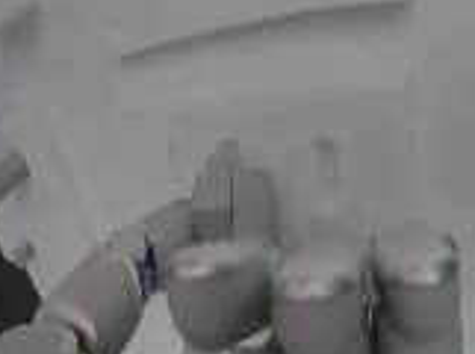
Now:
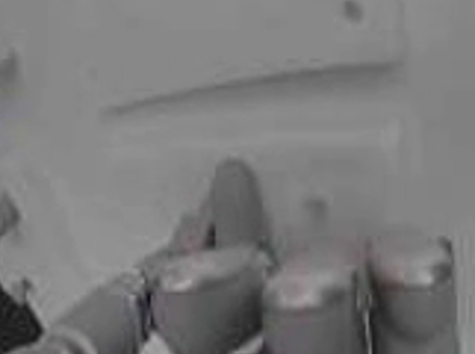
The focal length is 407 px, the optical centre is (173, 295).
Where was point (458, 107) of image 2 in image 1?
[462, 54]
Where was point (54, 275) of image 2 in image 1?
[57, 236]
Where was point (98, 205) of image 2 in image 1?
[109, 157]
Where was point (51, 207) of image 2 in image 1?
[61, 161]
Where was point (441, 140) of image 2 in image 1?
[445, 85]
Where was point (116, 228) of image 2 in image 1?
[125, 181]
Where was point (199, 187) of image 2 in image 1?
[210, 131]
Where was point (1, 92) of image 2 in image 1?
[19, 43]
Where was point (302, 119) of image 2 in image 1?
[314, 64]
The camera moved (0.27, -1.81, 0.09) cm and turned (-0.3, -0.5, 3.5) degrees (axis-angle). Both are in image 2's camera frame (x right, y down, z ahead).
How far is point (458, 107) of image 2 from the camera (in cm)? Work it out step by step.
Same point in image 1: (462, 54)
Lens distortion: too large to triangulate
Estimated depth ≈ 7.9 cm
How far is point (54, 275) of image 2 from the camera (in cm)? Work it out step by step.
Same point in image 1: (57, 236)
Lens distortion: too large to triangulate
Estimated depth ≈ 25.9 cm
